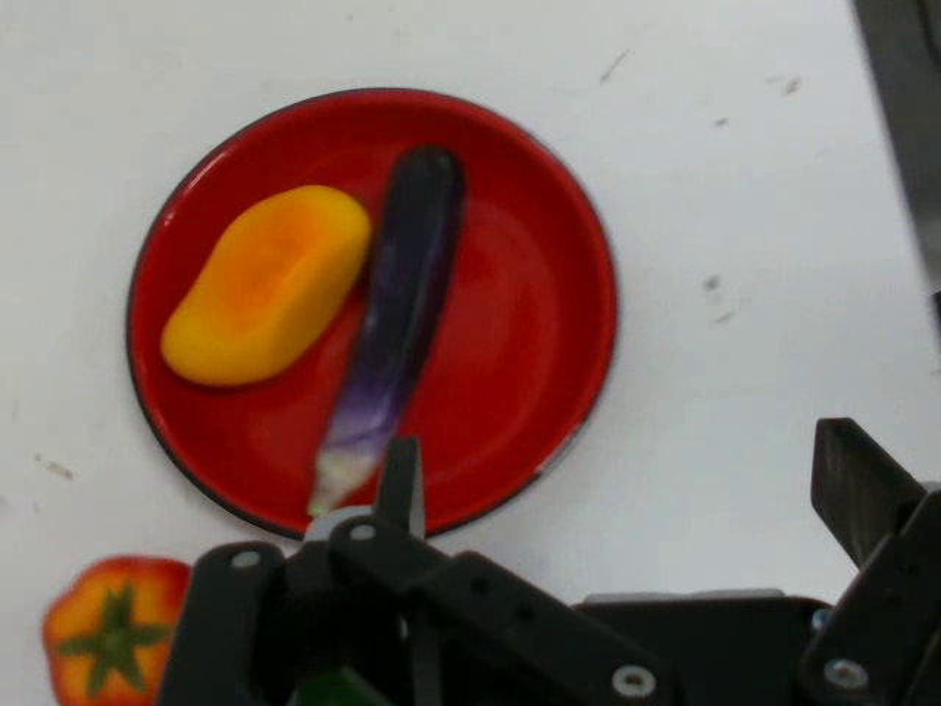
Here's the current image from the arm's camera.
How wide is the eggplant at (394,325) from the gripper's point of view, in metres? 0.035 m
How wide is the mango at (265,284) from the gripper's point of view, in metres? 0.065 m
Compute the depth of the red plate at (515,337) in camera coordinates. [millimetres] Close to 447 mm.
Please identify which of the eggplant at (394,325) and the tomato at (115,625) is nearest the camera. That would be the tomato.
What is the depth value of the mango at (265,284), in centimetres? Maybe 41.5 cm.
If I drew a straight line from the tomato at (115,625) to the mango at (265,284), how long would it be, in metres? I'd say 0.159 m.
